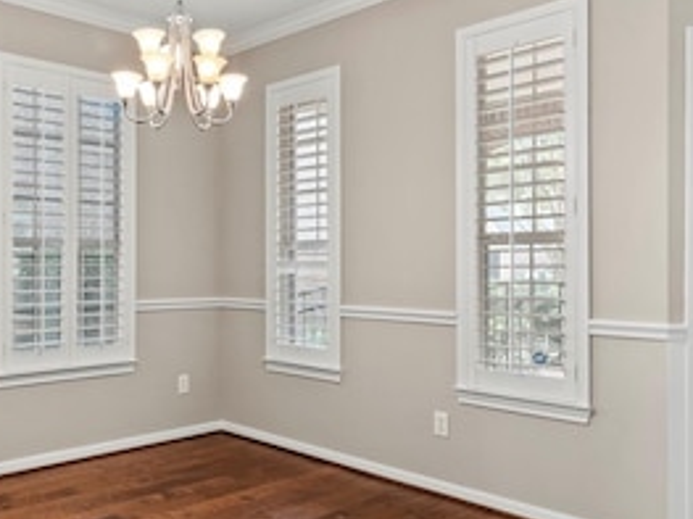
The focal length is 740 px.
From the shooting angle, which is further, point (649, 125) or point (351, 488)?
point (351, 488)

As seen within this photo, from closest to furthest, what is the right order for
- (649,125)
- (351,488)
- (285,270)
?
(649,125)
(351,488)
(285,270)

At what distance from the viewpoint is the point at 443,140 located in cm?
417

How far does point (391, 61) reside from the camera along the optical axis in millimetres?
4417

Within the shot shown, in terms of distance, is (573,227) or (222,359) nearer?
(573,227)

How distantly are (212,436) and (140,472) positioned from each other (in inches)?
39.9

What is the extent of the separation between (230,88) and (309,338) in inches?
85.9

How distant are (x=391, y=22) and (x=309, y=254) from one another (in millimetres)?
1492

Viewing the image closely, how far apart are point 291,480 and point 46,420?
1511 mm

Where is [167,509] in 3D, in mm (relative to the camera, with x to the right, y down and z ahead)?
(-920, 1269, 3646)

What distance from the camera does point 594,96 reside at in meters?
3.62

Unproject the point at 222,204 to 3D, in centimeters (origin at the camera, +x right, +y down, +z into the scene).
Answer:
(-94, -41, 541)

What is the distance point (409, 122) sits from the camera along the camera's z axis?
4.32 m

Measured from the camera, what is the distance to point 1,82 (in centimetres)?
401

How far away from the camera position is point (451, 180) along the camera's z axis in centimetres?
413

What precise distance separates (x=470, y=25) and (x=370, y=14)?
0.72m

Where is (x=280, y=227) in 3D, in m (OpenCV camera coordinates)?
(-0.48, -0.21, 5.02)

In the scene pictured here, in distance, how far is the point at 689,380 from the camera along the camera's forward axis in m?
3.46

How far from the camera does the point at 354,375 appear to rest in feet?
15.1

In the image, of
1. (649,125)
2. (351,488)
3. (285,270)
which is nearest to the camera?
(649,125)

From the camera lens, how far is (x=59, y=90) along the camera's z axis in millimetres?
4319

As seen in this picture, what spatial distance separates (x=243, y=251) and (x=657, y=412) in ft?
9.25
